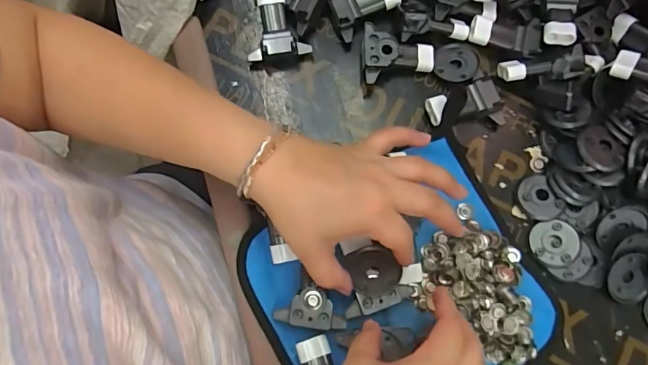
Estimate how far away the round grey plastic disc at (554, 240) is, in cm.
37.1
